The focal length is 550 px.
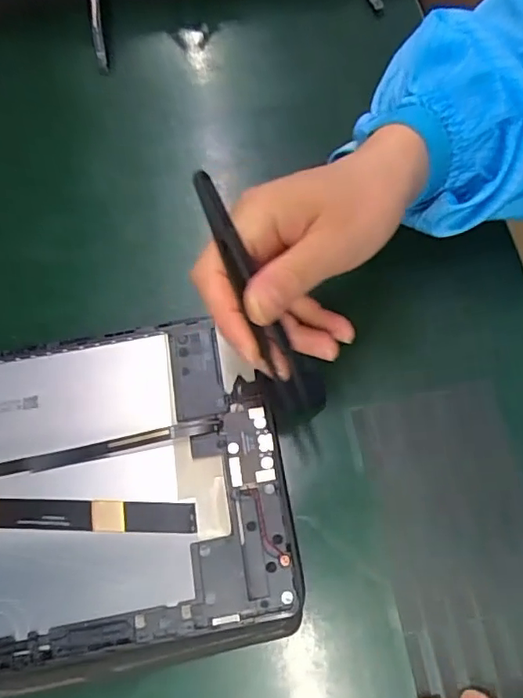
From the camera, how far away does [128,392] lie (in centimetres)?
29.0

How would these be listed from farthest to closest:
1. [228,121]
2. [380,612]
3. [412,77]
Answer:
[228,121]
[412,77]
[380,612]

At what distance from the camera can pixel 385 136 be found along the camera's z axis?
0.908ft

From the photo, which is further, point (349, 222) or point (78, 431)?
point (78, 431)

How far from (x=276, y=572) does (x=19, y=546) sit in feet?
0.397

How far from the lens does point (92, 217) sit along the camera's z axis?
37.3 centimetres

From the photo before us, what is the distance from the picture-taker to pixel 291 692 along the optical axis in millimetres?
256

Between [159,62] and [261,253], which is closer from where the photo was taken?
[261,253]

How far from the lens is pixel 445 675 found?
25.1 cm

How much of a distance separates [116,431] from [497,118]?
0.252 m

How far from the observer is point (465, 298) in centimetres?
32.1

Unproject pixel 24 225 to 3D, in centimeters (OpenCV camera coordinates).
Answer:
(-15.9, -8.4, 37.7)

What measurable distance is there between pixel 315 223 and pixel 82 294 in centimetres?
17.1

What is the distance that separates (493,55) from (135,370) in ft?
0.801

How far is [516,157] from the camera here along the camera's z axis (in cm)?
28.3

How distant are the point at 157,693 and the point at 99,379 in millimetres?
152

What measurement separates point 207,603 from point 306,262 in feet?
0.515

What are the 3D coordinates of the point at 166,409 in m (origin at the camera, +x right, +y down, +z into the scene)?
(-0.048, 0.030, 0.282)

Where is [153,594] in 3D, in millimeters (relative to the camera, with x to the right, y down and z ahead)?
(-48, 110, 252)

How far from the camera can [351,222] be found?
0.245 metres

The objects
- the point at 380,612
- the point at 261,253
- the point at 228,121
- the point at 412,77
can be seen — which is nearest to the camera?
the point at 261,253

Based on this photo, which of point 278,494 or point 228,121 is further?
point 228,121

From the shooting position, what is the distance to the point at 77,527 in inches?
10.48
